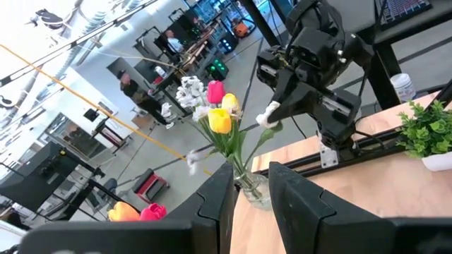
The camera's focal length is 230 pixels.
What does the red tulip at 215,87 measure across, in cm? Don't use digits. Three centimetres.
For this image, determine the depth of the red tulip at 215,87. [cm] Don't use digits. Forty-one centimetres.
